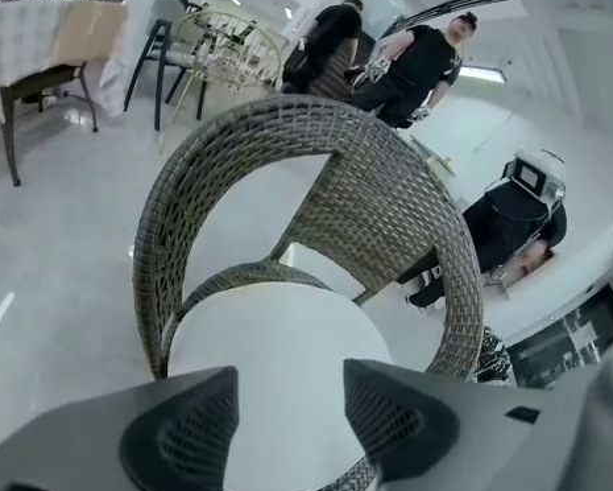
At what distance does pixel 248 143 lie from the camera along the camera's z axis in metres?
0.18

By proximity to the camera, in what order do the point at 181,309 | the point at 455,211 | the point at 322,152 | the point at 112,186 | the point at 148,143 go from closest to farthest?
the point at 181,309, the point at 322,152, the point at 455,211, the point at 112,186, the point at 148,143

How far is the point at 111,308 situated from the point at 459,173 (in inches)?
123.00

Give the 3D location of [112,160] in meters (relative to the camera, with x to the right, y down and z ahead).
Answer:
(-0.816, -0.390, 0.603)

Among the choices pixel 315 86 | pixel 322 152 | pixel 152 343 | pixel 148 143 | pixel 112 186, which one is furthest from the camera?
pixel 315 86

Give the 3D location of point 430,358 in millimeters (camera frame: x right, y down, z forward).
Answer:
(883, 765, 1160)

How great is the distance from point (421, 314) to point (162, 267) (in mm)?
1770

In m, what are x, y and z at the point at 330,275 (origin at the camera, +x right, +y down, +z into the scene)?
(0.048, 0.059, 0.398)

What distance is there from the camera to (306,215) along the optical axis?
31.3 centimetres

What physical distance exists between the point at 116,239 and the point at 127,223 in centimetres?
7.4

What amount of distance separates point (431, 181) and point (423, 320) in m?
1.50

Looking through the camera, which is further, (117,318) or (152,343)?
(117,318)

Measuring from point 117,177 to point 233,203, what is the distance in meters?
0.51

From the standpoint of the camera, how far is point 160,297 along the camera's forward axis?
5.17 inches

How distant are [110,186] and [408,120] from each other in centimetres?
177.0

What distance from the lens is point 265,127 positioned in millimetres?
185

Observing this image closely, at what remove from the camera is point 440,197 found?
0.32 metres

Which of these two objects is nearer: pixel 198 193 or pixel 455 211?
pixel 198 193

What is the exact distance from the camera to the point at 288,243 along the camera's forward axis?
337 mm

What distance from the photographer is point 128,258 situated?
0.46 m

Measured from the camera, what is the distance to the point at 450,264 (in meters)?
0.33

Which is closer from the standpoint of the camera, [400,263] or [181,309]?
[181,309]

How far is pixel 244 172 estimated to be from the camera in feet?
0.65
